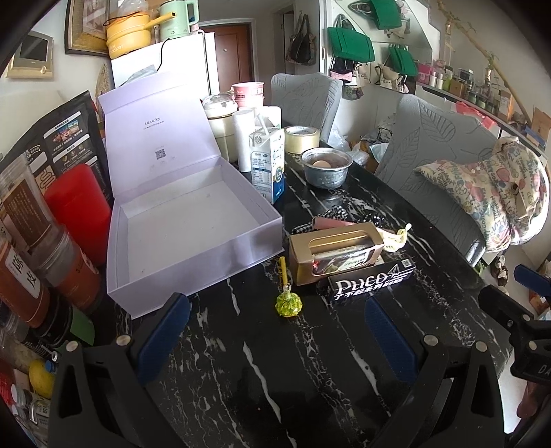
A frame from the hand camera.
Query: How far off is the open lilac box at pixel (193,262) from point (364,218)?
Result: 26.7 centimetres
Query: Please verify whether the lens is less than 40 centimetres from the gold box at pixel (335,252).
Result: Yes
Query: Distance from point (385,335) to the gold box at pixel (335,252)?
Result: 13.0 centimetres
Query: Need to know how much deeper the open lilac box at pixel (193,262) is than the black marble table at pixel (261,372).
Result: 3.7 centimetres
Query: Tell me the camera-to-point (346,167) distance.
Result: 33.8 centimetres
